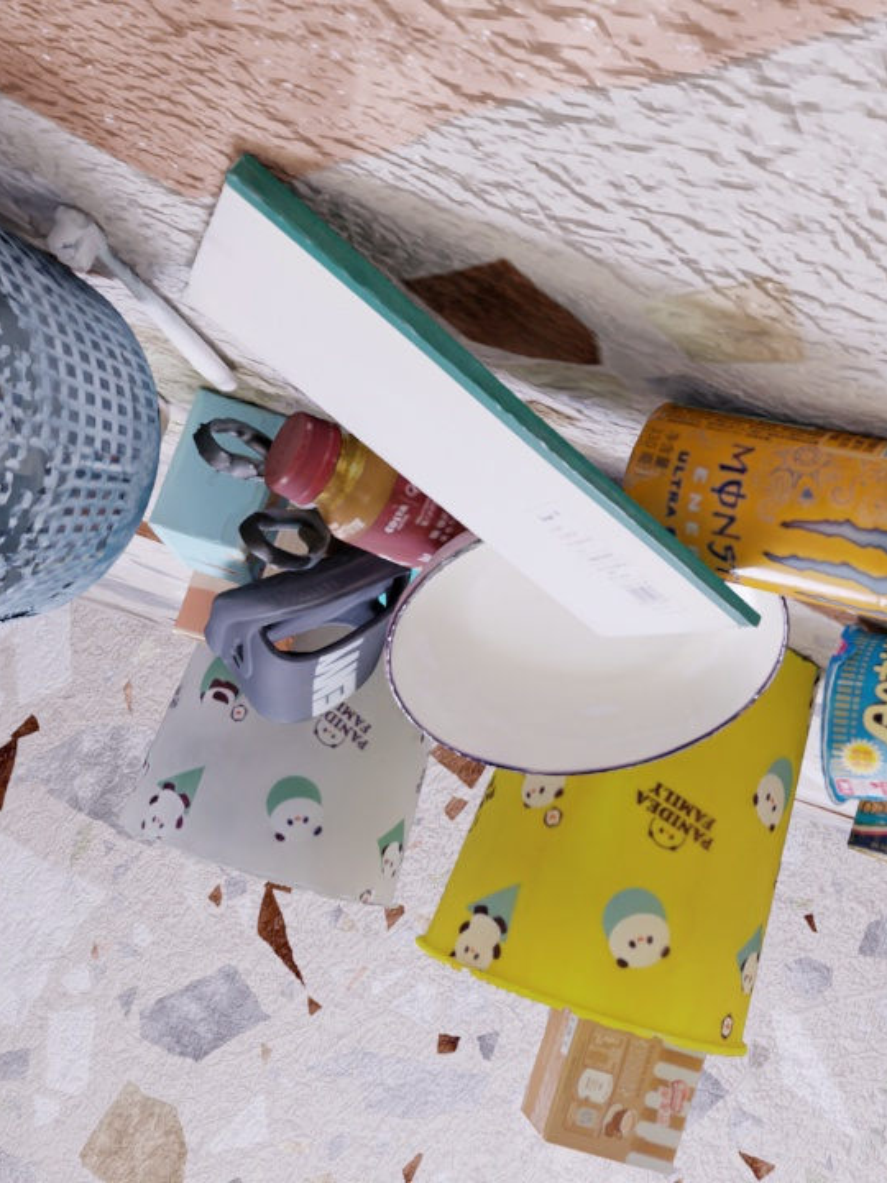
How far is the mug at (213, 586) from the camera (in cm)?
107.1
